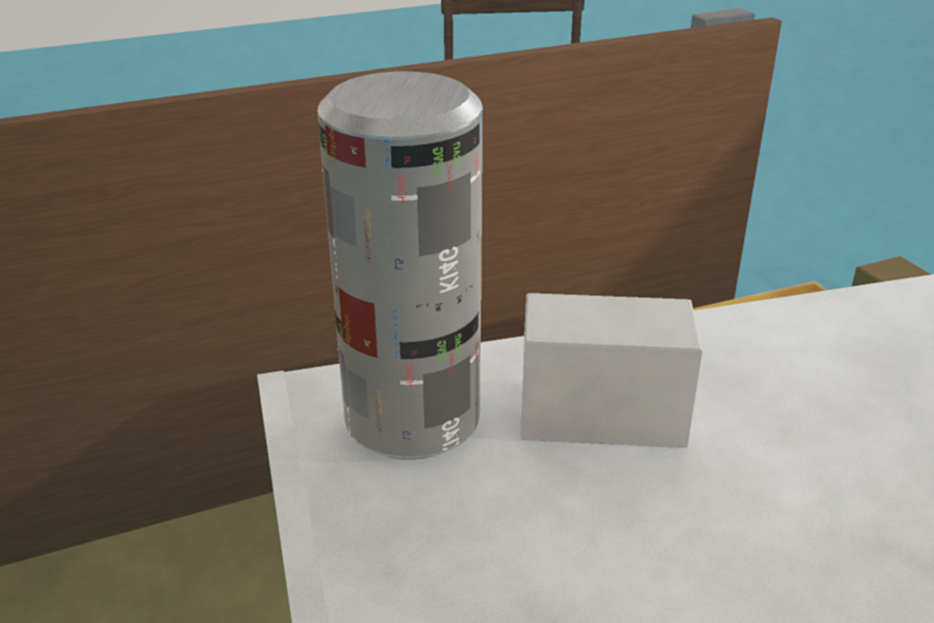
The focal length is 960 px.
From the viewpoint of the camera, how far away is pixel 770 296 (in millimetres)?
1209

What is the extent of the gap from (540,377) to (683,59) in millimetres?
1007

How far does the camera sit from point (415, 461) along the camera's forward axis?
36.1 centimetres

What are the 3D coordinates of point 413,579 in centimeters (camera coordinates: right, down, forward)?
(-1.7, 8.7, 31.2)

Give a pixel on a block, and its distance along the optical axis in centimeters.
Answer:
[609, 370], 35.0 centimeters

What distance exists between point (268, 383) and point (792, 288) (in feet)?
3.131

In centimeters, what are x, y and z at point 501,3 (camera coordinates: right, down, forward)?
(10.0, -89.3, 279.6)

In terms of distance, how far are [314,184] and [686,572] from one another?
0.897m

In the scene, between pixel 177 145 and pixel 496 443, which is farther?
pixel 177 145

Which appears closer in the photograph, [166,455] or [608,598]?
[608,598]

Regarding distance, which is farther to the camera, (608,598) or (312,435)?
(312,435)

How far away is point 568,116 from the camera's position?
123.5 cm

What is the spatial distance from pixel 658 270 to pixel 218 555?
0.760 m

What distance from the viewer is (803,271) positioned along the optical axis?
2.787 metres

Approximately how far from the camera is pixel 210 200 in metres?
1.101

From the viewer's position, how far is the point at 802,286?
4.008ft

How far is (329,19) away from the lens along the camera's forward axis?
16.491ft

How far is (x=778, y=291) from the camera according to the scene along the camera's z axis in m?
1.210
